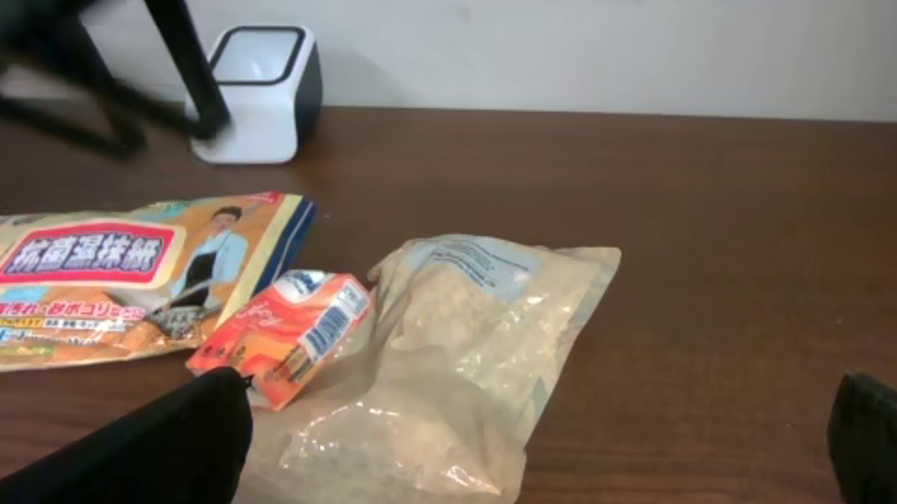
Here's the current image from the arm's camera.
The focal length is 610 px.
Turning the image 90 degrees counterclockwise, in which half would the packet seen at (82, 287) land, bottom or top?
Bottom.
Would a small pan to the right move the packet seen at (82, 287) closer to the edge of the picture?
Yes.
